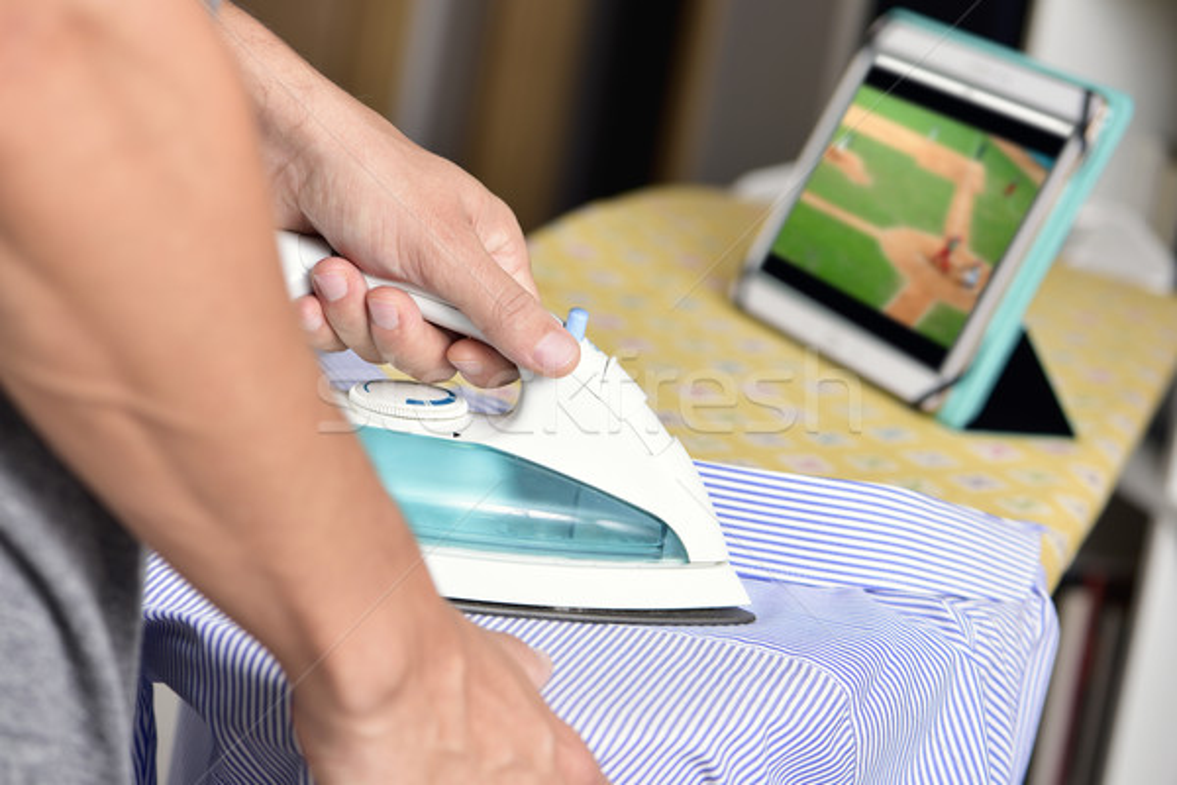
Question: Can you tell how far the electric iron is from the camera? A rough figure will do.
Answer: 34 inches

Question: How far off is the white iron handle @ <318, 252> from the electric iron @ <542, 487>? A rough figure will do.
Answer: 6 inches

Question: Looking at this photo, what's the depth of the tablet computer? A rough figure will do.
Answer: 46 inches

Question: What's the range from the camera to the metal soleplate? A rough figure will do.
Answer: 32 inches

